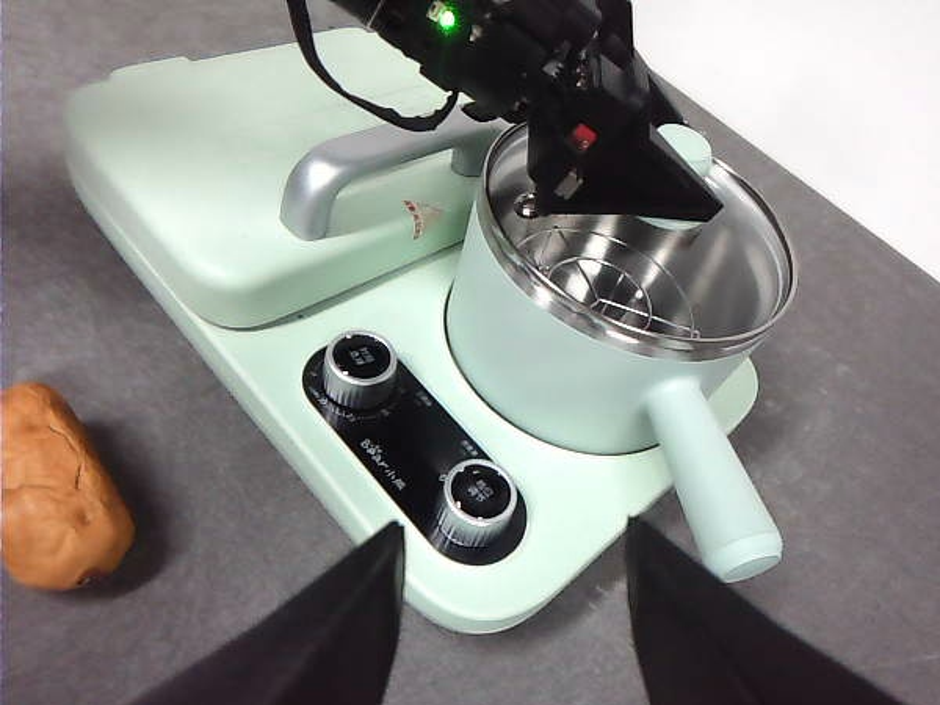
Taking x as the pixel column, increasing rightward, which object would argmax over x return: the potato or the chrome handle? the chrome handle
Sweeping your eyes across from the right edge, would the potato be seen after or before the midpoint? after
Reading the photo row by row from the top, which of the potato or the chrome handle would you reach first? the chrome handle
